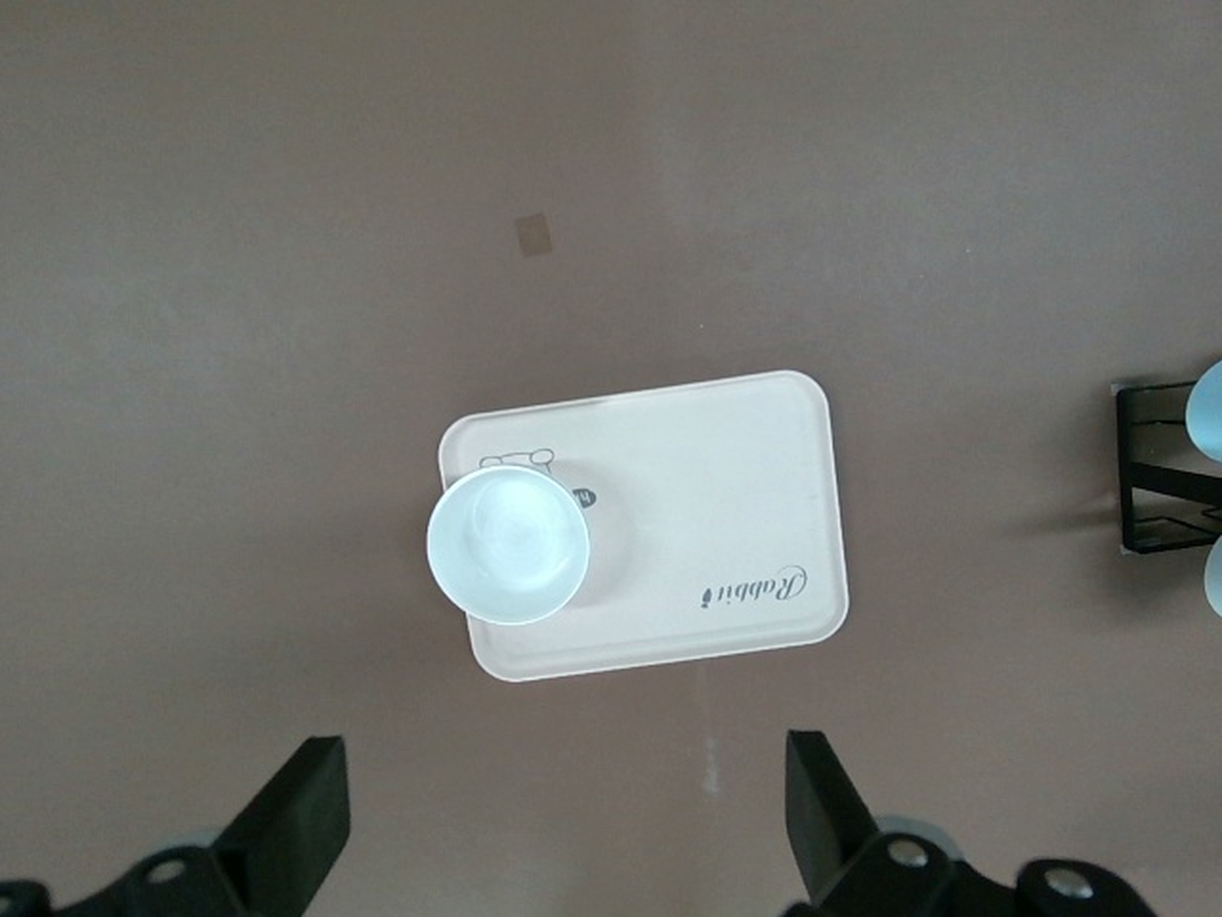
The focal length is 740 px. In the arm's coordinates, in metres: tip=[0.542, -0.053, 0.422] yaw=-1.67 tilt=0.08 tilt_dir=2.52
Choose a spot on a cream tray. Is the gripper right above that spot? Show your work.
Cream tray: at (747, 495)
Going straight down, the gripper lands at: (625, 462)
Error right in the image ~ 0.096 m
Error up in the image ~ -0.028 m
Image right, in the arm's axes = (cos(yaw), sin(yaw)) = (cos(-1.67), sin(-1.67)) = (-0.099, -0.995)
Image up, in the arm's axes = (-sin(yaw), cos(yaw)) = (0.995, -0.099)
Move = error right * image right + error up * image up = 0.096 * (-0.099, -0.995) + (-0.028) * (0.995, -0.099) = (-0.037, -0.093) m
Target = tip + move = (0.542, -0.053) + (-0.037, -0.093) = (0.505, -0.146) m
Distance to move = sqrt((-0.037)**2 + (-0.093)**2) = 0.100 m
Lined up (within 0.02 m)? 0.100 >= 0.02, so no
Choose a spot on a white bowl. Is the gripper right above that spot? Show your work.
White bowl: at (506, 547)
Going straight down, the gripper lands at: (625, 462)
Error right in the image ~ -0.093 m
Error up in the image ~ -0.064 m
Image right, in the arm's axes = (cos(yaw), sin(yaw)) = (cos(-1.67), sin(-1.67)) = (-0.099, -0.995)
Image up, in the arm's axes = (-sin(yaw), cos(yaw)) = (0.995, -0.099)
Move = error right * image right + error up * image up = -0.093 * (-0.099, -0.995) + (-0.064) * (0.995, -0.099) = (-0.054, 0.099) m
Target = tip + move = (0.542, -0.053) + (-0.054, 0.099) = (0.488, 0.046) m
Distance to move = sqrt((-0.054)**2 + 0.099**2) = 0.113 m
Lined up (within 0.02 m)? 0.113 >= 0.02, so no
